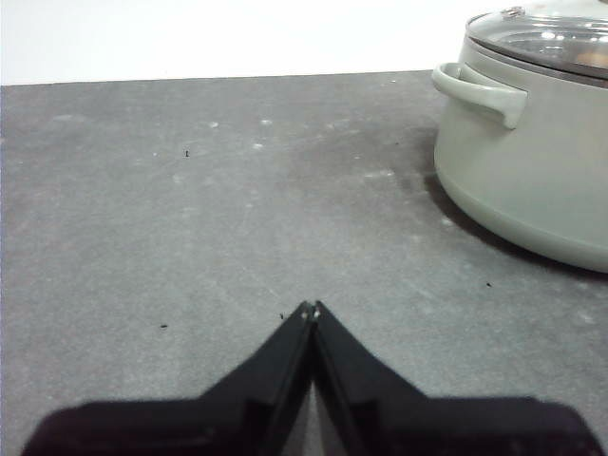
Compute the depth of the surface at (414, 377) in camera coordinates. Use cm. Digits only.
24
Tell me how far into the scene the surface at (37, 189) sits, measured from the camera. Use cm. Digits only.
40
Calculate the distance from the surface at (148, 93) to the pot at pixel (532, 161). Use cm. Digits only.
53
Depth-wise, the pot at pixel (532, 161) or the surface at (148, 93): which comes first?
pot at pixel (532, 161)
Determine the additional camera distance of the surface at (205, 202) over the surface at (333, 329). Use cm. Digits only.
28
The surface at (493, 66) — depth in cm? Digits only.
29
